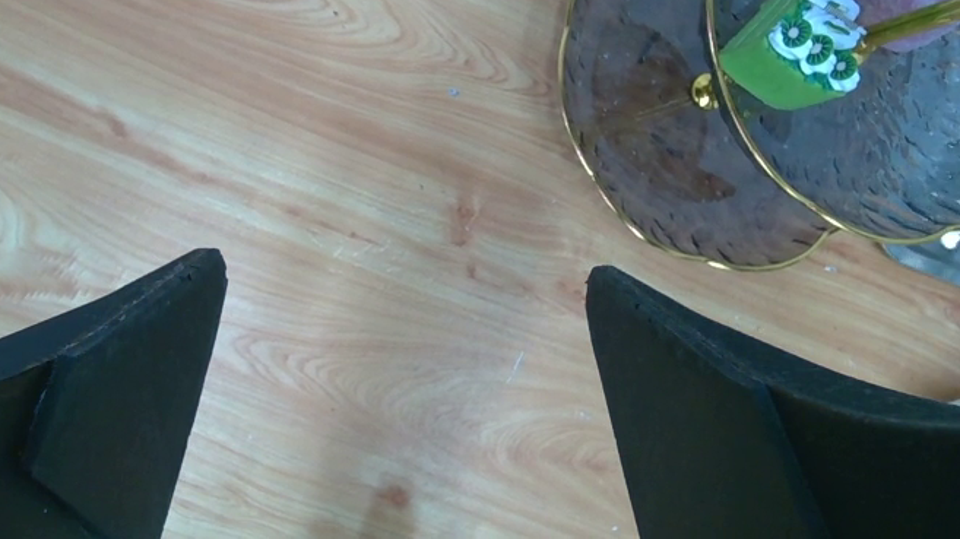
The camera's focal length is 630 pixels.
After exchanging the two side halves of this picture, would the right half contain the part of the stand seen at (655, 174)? no
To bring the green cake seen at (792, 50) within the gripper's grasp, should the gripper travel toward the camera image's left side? no
